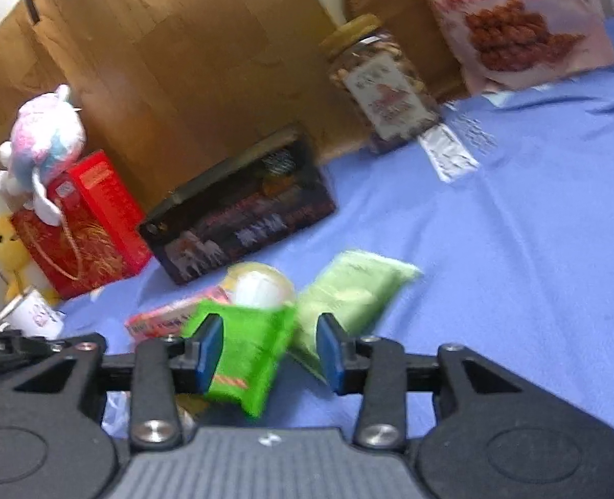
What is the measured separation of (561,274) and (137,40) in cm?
58.2

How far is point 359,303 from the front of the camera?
0.678ft

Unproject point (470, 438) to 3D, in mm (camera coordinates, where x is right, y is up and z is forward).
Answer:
(27, -30, 51)

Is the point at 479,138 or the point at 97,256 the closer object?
the point at 479,138

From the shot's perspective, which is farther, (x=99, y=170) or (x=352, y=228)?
(x=99, y=170)

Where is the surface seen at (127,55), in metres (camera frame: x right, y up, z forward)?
(-0.268, 0.296, 0.478)

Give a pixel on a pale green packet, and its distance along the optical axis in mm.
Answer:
(348, 297), 214 mm

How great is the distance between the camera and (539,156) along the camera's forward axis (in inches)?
9.56

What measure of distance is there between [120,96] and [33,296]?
346 mm

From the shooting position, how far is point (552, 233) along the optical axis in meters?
0.187

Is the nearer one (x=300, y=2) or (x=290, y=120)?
(x=300, y=2)

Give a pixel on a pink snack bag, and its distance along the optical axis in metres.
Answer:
[512, 5], 0.291 metres

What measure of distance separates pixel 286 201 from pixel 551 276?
0.828ft

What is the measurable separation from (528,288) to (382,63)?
314mm

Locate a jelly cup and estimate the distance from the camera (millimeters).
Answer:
(259,287), 250 millimeters

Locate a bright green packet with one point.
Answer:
[249,358]

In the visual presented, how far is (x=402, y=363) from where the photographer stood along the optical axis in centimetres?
8.7

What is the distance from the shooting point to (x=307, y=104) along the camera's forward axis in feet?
1.701

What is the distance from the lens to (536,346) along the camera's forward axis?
0.145 m

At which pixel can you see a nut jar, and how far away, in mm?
(382, 90), 401 mm

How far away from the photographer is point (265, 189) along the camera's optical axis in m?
0.358

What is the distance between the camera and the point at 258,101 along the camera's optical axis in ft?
1.703
